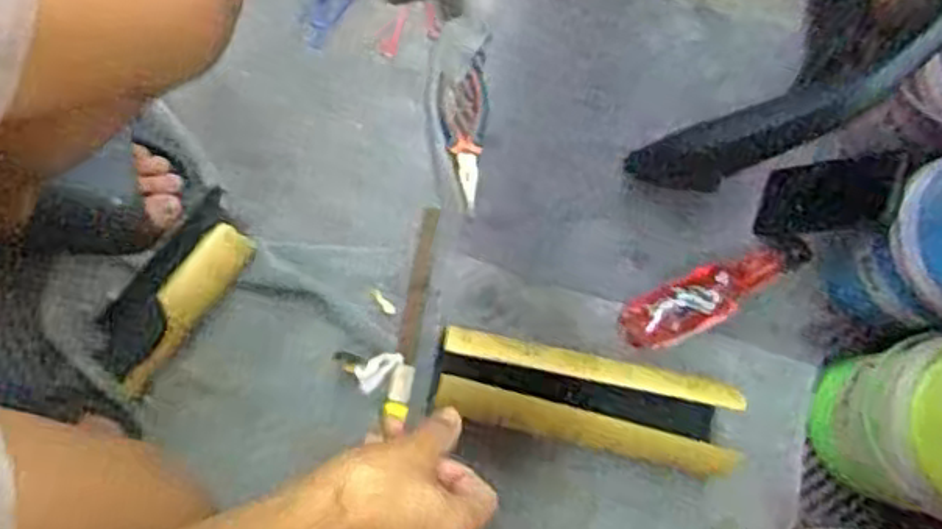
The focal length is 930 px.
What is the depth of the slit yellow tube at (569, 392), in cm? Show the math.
Edges: (432, 382), (738, 454)
Real span ~ 29.9 cm
Span in pixels = sqrt((738 - 432)**2 + (454 - 382)**2) = 314 px
Depth = focal length * real span / span in pixels = 930 * 29.9 / 314 = 88.6 cm
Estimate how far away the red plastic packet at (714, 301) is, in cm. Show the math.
Edges: (621, 337), (809, 248)
Real span ~ 20.7 cm
Span in pixels = sqrt((809 - 621)**2 + (337 - 248)**2) = 208 px
Depth = focal length * real span / span in pixels = 930 * 20.7 / 208 = 92.6 cm
